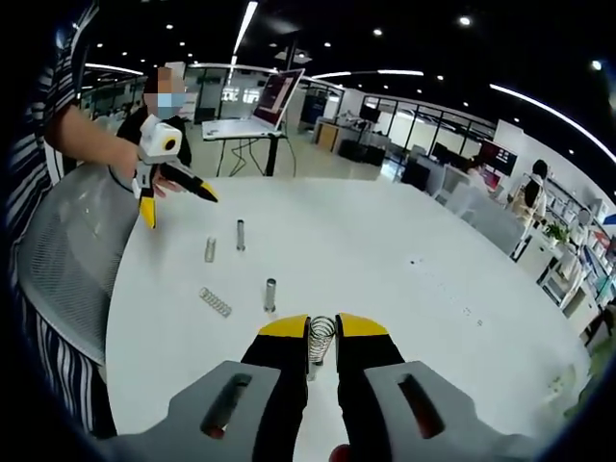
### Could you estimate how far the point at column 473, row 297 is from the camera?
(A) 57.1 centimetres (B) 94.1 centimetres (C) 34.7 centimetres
(C) 34.7 centimetres

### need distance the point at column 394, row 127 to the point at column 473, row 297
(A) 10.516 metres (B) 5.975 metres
(B) 5.975 metres

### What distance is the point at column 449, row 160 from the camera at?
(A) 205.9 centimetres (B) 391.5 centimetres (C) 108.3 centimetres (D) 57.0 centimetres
(B) 391.5 centimetres

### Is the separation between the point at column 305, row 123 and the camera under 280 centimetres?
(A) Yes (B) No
(B) No

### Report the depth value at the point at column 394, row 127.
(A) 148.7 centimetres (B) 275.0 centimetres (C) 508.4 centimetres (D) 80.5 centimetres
(C) 508.4 centimetres

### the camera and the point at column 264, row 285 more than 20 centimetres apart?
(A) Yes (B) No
(A) Yes

